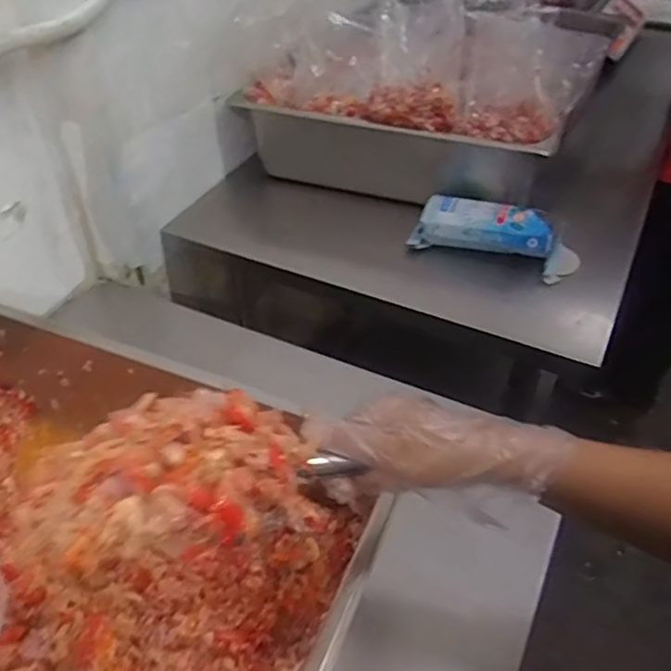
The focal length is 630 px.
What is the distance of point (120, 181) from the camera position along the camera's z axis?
92.8 centimetres

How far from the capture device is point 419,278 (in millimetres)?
1000

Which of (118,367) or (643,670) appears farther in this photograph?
(643,670)

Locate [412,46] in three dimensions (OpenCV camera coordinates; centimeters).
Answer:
(12.7, -47.2, 103.6)

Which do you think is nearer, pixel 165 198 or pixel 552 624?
pixel 165 198

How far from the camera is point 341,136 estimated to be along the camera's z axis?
3.381 feet

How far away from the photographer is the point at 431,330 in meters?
0.906

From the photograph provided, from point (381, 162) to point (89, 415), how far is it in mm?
612

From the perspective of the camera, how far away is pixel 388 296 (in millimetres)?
1013

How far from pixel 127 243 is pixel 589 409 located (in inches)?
54.76

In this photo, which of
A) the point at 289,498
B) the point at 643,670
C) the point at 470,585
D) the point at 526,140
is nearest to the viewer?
the point at 289,498

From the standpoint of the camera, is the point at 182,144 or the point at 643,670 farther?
the point at 643,670

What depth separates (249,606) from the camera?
543 mm

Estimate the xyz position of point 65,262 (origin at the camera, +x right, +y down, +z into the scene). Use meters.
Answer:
(-0.383, -0.103, 0.897)

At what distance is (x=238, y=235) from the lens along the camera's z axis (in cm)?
113.6

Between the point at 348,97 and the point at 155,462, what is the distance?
0.839 m

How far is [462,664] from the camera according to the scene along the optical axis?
21.61 inches

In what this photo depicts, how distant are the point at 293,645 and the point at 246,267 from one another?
61.9 cm

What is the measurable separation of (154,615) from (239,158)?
90.6 cm

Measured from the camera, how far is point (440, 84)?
3.284 ft

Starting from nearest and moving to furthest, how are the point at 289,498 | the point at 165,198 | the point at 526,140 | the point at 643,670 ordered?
the point at 289,498 → the point at 526,140 → the point at 165,198 → the point at 643,670

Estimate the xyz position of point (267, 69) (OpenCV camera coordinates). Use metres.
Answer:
(-0.123, -0.482, 1.145)

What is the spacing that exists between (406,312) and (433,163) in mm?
263
